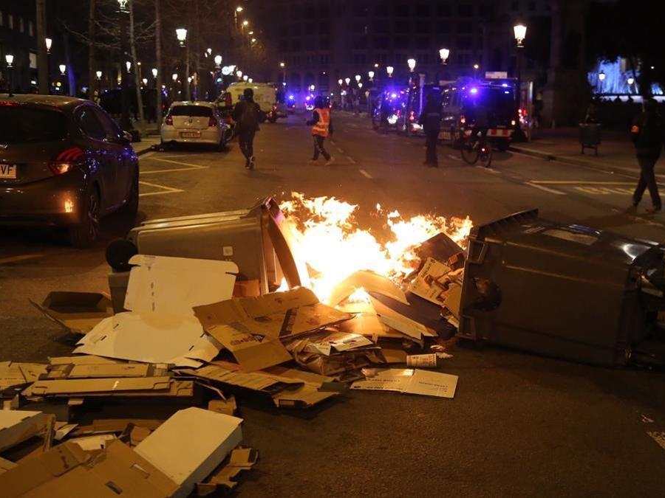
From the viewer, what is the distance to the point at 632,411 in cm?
505

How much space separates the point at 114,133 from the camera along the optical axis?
1139 centimetres

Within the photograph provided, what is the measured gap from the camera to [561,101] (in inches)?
1887

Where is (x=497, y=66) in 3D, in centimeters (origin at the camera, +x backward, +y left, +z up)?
(-6752, -1368, 1512)

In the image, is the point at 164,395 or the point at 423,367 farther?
the point at 423,367

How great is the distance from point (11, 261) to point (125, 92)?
88.2ft

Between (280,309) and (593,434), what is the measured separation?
2316mm

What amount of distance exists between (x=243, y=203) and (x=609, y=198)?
7.71 meters

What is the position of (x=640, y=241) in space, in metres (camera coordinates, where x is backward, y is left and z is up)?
(-6.29, -2.39, 0.06)

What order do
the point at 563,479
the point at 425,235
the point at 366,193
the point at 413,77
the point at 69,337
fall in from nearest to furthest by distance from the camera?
the point at 563,479 < the point at 69,337 < the point at 425,235 < the point at 366,193 < the point at 413,77

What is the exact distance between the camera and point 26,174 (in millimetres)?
9180

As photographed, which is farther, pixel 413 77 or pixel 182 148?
pixel 413 77

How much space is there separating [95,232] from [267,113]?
4861 centimetres

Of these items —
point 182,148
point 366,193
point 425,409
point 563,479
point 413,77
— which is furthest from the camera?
point 413,77

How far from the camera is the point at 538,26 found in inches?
2927

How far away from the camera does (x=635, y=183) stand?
20521mm

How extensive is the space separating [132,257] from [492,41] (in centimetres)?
6573

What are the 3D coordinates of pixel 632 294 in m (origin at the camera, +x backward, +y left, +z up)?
(-5.54, -2.05, -0.31)

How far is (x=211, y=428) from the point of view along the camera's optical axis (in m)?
4.19

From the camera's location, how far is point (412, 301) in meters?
6.64

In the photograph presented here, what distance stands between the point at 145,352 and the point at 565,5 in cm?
4342

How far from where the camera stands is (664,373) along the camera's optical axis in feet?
18.9

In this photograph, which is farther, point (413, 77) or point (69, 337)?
point (413, 77)
